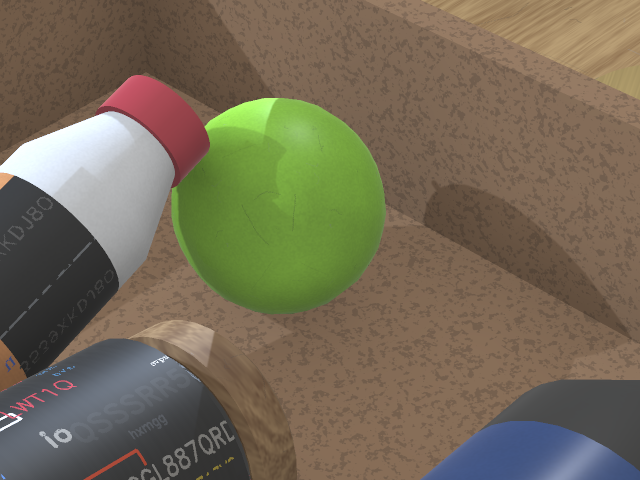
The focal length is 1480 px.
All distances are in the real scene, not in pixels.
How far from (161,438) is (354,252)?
11.5cm

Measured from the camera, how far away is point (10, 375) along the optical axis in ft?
1.19

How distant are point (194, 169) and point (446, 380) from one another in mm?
95

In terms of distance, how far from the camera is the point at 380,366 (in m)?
0.43

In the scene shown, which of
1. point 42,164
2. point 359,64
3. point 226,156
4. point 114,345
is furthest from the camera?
point 359,64

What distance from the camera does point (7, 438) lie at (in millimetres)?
305

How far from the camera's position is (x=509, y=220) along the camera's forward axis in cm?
45.3

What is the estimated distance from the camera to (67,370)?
13.03 inches

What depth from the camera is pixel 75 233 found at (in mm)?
370

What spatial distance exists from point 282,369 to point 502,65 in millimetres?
108

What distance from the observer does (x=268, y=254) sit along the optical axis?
1.339 ft

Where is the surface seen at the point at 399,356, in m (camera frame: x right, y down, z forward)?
(0.023, 0.034, 0.434)

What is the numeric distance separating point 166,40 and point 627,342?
0.20 m

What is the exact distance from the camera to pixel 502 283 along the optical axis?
46.0cm

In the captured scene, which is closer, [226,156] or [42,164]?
[42,164]

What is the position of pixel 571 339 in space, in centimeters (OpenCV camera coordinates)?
(7.5, 3.0, 44.2)

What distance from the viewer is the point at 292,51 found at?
484mm

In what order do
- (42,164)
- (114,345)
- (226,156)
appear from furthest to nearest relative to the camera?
(226,156) > (42,164) > (114,345)

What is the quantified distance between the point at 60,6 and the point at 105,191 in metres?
0.14

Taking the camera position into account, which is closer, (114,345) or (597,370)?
(114,345)

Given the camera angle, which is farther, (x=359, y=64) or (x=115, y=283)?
(x=359, y=64)

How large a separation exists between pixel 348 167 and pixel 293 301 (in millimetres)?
41

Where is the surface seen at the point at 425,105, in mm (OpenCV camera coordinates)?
(32, -41, 454)
